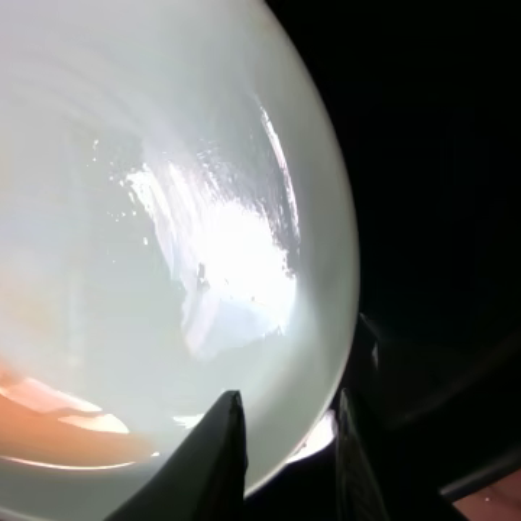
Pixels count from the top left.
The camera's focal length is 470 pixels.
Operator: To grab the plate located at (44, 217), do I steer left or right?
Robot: Left
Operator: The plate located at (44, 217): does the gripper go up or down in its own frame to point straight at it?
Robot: Up
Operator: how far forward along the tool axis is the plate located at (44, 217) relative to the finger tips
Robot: Roughly 5.6 centimetres
